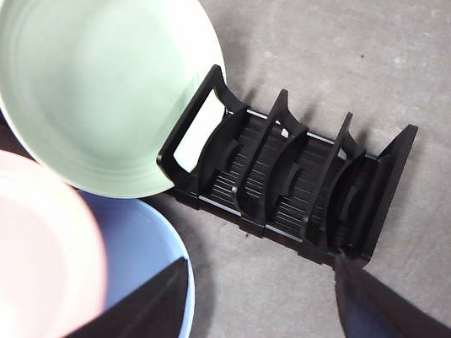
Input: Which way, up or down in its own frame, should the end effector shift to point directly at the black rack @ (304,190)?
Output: Down.
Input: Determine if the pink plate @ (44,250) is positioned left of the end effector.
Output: Yep.
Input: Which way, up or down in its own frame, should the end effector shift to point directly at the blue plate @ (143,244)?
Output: Down.
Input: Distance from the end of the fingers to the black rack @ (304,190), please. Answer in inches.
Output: Approximately 9.6 inches.
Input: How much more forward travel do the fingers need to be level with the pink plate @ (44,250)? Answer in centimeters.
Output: Approximately 15.2 centimeters.
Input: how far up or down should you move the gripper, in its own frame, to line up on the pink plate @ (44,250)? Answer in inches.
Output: Down: 3.5 inches.
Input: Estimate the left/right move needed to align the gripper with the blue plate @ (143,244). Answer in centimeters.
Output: Left: 10.6 centimeters.
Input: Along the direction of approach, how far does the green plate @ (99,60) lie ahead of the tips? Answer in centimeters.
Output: Approximately 22.6 centimeters.
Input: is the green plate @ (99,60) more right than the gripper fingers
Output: Nope.
